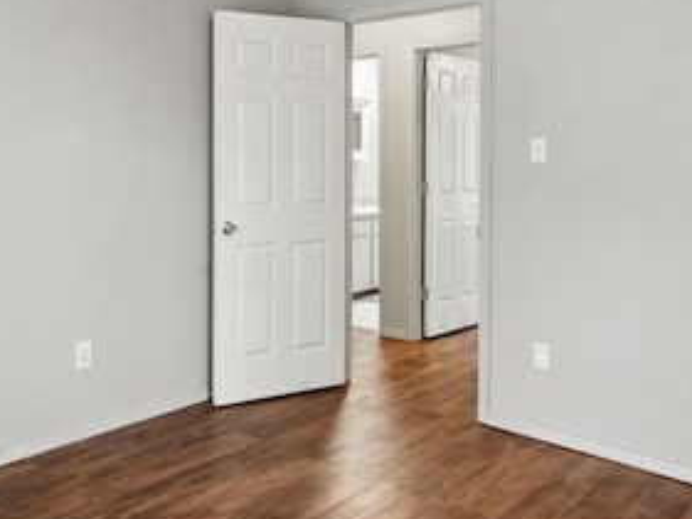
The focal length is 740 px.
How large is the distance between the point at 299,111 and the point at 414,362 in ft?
6.15

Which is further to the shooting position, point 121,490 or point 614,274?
point 614,274

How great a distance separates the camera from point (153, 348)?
3888mm

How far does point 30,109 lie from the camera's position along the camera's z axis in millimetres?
3123

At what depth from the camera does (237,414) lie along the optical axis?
403cm

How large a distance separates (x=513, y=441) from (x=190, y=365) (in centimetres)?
166

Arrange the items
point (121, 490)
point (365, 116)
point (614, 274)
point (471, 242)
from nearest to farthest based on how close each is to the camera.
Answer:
point (121, 490)
point (614, 274)
point (471, 242)
point (365, 116)

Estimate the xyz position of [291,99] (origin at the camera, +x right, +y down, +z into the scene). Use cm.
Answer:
(-31, -91, 415)

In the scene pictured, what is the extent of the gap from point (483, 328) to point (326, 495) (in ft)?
4.25

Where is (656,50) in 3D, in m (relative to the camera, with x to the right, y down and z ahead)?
(1.31, -0.92, 3.41)

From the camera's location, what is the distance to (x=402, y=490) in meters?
3.26

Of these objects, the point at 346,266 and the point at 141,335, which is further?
the point at 346,266

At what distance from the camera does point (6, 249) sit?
3.11 metres

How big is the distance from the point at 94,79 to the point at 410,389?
2508mm

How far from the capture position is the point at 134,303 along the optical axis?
374 centimetres

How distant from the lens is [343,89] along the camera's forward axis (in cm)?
438

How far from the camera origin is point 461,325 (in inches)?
237

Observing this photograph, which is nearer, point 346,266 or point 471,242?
point 346,266

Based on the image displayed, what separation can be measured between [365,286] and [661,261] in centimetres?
387

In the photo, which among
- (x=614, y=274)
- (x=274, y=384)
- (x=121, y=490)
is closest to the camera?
(x=121, y=490)

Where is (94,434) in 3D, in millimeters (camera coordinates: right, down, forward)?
(-1236, 850, 3606)

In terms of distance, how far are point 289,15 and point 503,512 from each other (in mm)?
2874

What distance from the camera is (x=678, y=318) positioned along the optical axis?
3.51 metres
